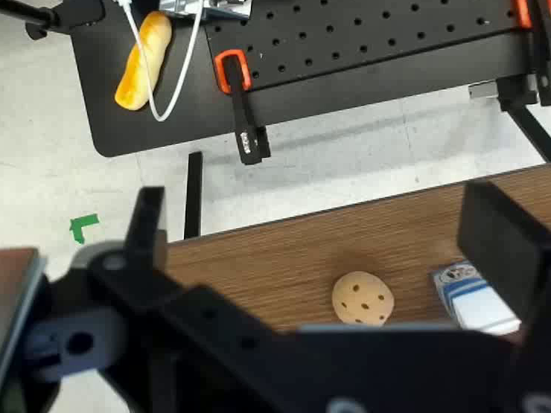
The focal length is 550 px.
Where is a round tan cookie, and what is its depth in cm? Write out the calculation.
Position in the image: (364, 300)
Edge pixels: (332, 295), (394, 301)
Size in the image = sqrt((394 - 332)^2 + (301 - 295)^2) = 62 px
Physical size ≈ 5.9 cm
Depth = focal length * physical size / size in the image = 550 * 5.9 / 62 = 52.3 cm
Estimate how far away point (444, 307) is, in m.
0.53
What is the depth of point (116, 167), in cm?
135.3
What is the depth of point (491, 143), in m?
1.26
